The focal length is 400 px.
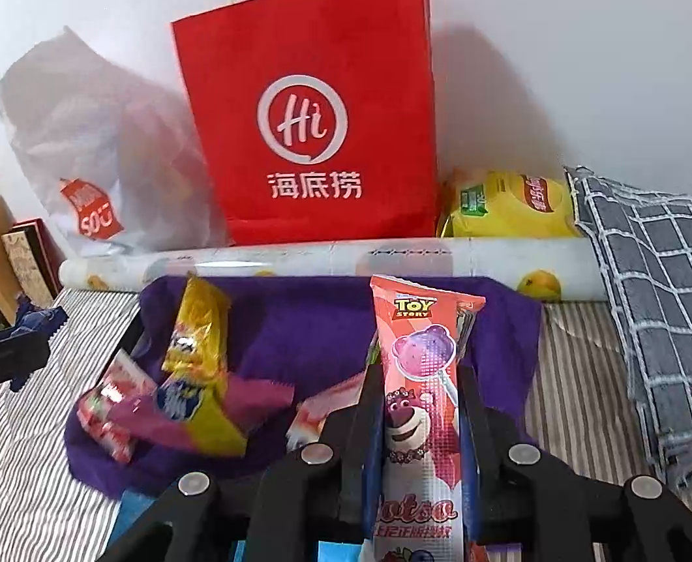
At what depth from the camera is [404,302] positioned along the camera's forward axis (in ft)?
0.390

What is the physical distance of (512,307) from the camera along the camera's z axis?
0.982ft

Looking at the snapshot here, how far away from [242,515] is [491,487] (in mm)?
48

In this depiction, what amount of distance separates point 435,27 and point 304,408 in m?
0.385

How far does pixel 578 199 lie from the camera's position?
371 mm

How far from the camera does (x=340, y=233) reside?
1.309 feet

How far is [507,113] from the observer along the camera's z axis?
40.2cm

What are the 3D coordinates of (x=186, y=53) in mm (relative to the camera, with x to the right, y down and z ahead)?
(-156, -203, 306)

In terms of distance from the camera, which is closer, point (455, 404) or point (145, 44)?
point (455, 404)

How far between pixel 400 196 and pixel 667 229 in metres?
0.265

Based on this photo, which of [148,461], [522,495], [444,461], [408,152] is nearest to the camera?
[522,495]

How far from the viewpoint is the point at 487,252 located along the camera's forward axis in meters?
0.333

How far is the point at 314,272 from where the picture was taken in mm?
358

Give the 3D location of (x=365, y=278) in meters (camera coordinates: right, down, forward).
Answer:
(0.017, -0.002, 0.345)

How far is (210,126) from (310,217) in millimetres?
137

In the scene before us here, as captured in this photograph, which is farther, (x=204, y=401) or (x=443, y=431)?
(x=204, y=401)

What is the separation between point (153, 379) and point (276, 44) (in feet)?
1.008

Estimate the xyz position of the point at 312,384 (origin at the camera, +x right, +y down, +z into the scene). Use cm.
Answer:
(-2.8, 8.0, 30.8)

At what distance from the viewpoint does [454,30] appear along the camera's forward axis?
356 mm

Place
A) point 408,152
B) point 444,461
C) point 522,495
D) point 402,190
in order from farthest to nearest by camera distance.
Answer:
1. point 402,190
2. point 408,152
3. point 444,461
4. point 522,495

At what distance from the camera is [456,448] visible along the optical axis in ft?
0.284

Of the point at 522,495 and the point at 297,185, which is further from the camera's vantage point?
the point at 297,185

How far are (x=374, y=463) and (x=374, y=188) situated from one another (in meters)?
0.307
